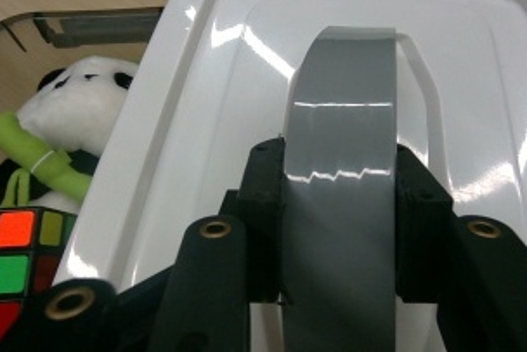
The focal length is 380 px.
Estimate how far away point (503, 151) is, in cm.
12.1
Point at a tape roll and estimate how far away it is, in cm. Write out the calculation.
Pixel: (342, 162)
Edges: (283, 189), (394, 189)
Size in the image = 394 − 283 = 111 px
Real size ≈ 2.3 cm
Depth = focal length × real size ÷ size in the image = 380 × 2.3 ÷ 111 = 7.9 cm
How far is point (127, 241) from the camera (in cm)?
9.8
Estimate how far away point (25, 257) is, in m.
0.15
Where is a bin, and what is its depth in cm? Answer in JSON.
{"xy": [58, 21], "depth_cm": 28.1}
